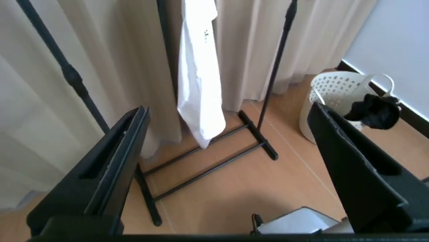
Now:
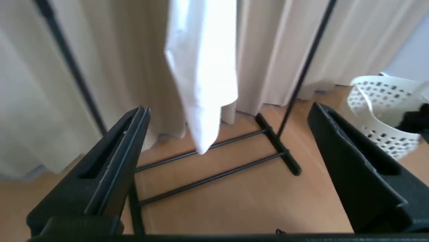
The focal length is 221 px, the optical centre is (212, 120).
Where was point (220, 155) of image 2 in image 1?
[213, 151]
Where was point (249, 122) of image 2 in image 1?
[233, 118]
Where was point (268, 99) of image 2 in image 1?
[247, 96]
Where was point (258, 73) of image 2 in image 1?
[236, 81]
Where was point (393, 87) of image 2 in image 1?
[347, 79]
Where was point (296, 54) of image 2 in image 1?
[266, 61]
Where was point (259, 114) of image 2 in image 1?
[240, 111]
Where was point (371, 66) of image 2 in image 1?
[333, 56]
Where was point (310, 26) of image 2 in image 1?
[274, 40]
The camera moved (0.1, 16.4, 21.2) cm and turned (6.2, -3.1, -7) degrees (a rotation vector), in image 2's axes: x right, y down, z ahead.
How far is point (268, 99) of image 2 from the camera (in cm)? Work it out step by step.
In image 1: (247, 96)
Lens distortion: small
With the camera's turn undone = (247, 96) rotated by (-6.2, 3.1, 7) degrees = (260, 125)
Shift in y = 125 - 99 = 26 px
Pixels from centre = 125 - 120 = 5 px
Depth = (focal length * move down - pixels from centre * move ahead) / shift = (221 * 16.4 - 5 * 21.2) / 26 = (3624.4 - 106) / 26 = 3518.4 / 26 = 135.3 cm
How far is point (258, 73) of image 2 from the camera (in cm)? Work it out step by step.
In image 1: (236, 81)
Lens distortion: small
With the camera's turn undone = (236, 81) rotated by (-6.2, 3.1, 7) degrees = (251, 109)
Shift in y = 109 - 73 = 36 px
Pixels from centre = 109 - 120 = -11 px
Depth = (focal length * move down - pixels from centre * move ahead) / shift = (221 * 16.4 - (-11) * 21.2) / 36 = (3624.4 - (-233.2)) / 36 = 3857.6 / 36 = 107.2 cm
